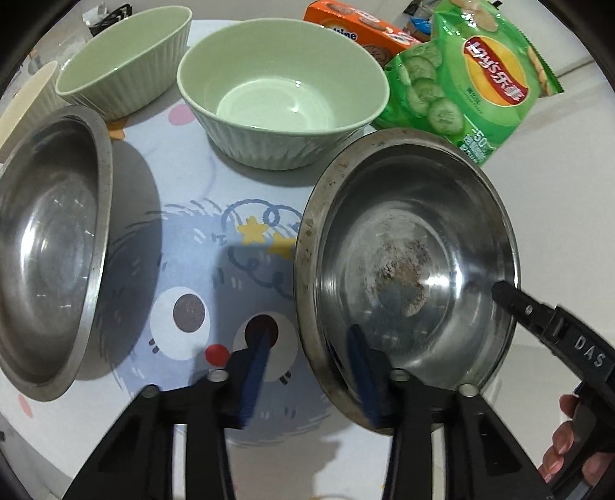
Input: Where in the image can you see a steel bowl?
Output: (408,269)
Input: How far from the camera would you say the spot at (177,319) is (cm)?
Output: 12.3
